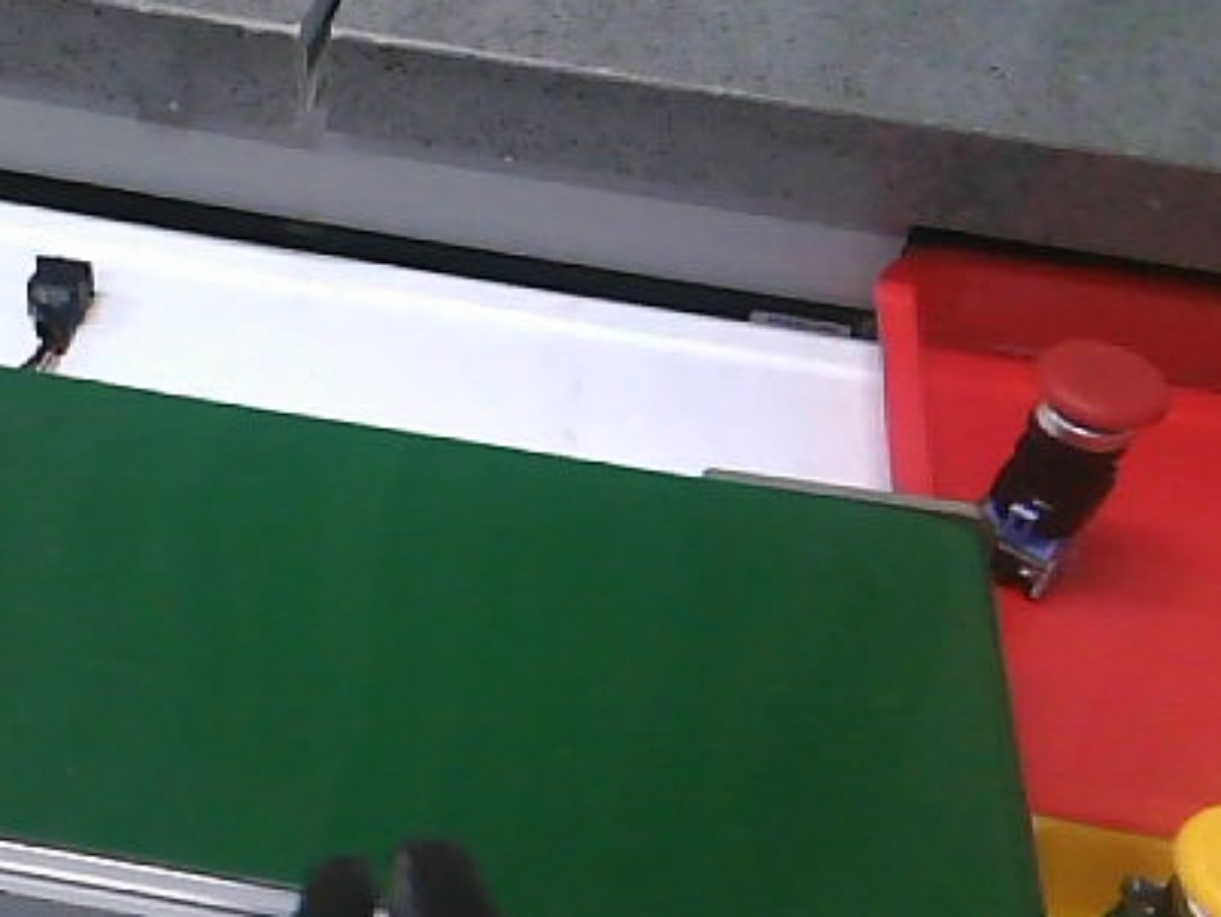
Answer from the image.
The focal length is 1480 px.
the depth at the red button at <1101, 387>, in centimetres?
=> 43.5 centimetres.
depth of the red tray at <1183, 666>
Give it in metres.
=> 0.467 metres.
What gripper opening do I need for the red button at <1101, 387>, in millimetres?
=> 35 millimetres.
